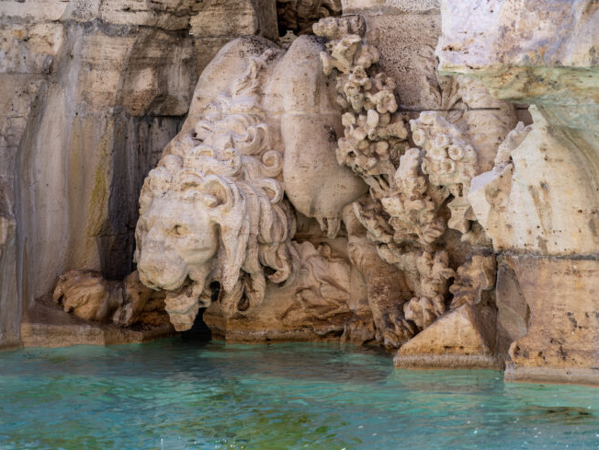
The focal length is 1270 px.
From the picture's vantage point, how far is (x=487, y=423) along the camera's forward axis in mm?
5287

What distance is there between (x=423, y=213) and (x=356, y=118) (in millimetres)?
670

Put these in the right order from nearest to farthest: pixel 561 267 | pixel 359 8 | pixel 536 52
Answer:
1. pixel 536 52
2. pixel 561 267
3. pixel 359 8

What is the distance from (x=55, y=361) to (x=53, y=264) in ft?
3.18

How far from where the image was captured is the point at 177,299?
7.15m

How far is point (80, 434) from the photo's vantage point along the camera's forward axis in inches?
208

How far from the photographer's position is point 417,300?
681cm

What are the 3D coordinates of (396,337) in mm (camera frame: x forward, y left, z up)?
(6972, -534, -618)

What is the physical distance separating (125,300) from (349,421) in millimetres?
2621

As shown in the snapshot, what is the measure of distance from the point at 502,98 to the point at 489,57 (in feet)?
0.77

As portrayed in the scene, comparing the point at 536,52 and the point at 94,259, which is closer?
the point at 536,52

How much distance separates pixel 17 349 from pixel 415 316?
90.4 inches

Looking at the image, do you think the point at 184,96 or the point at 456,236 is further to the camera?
the point at 184,96

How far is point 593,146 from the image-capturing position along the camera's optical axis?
17.9 feet

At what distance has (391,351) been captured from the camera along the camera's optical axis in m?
7.02

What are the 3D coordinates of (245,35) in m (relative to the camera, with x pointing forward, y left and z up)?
(8.00, 0.34, 1.19)

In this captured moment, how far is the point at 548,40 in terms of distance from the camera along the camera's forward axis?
4683mm

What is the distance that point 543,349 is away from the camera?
5991mm

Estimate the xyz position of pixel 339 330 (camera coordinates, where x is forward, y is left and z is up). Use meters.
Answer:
(7.57, -0.24, -0.63)

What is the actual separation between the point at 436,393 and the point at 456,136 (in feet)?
4.36

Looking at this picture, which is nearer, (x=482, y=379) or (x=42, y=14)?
(x=482, y=379)

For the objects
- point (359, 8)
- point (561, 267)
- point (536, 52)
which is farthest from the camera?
point (359, 8)

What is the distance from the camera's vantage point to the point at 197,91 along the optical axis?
7.60m
